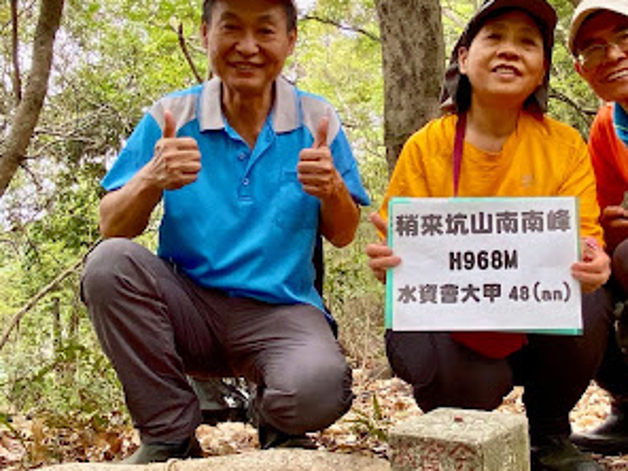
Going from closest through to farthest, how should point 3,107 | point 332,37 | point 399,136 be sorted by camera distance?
point 399,136
point 3,107
point 332,37

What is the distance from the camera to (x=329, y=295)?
923 centimetres

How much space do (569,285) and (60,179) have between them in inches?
317

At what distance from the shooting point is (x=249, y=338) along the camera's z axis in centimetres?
289

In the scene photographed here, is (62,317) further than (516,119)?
Yes

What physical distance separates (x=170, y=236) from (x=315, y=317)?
0.61 m

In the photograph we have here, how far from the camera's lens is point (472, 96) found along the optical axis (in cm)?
274

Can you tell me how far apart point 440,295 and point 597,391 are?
2.83 meters

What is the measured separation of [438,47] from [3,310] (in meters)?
14.3

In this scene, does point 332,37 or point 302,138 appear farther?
point 332,37

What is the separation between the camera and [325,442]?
333cm

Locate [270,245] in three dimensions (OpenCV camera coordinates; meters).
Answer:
(-0.15, 0.03, 2.91)

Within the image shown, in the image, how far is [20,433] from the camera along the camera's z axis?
3.52 m

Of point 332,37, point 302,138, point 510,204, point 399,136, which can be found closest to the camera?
point 510,204

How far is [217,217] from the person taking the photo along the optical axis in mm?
2904

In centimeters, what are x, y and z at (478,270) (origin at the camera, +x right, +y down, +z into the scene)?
(54, 11, 250)

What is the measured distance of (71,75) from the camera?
10564mm

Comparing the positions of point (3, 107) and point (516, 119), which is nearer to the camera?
point (516, 119)

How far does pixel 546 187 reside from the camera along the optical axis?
2628 mm

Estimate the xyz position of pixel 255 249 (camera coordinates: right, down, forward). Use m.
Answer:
(-0.21, 0.05, 2.90)

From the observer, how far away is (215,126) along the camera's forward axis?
2.91 m

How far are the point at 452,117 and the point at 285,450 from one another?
50.5 inches

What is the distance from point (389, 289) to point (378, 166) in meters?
12.1
